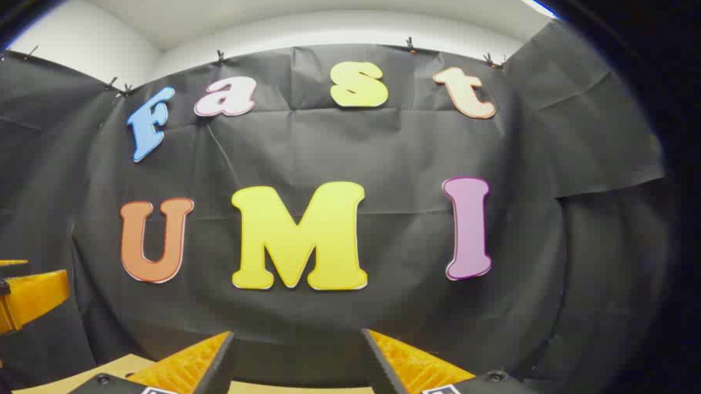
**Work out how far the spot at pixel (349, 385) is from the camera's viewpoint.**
0.524 m

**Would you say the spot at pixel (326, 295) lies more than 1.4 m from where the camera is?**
nope

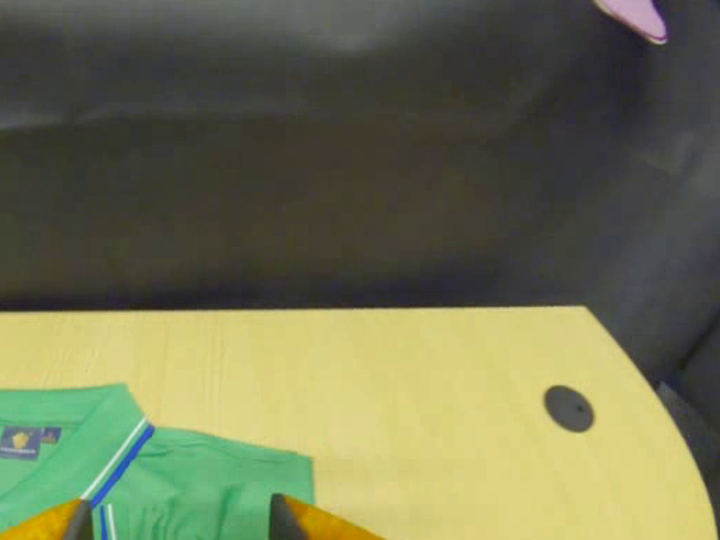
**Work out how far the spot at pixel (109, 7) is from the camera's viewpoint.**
0.212 m

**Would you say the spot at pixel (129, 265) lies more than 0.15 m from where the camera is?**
yep

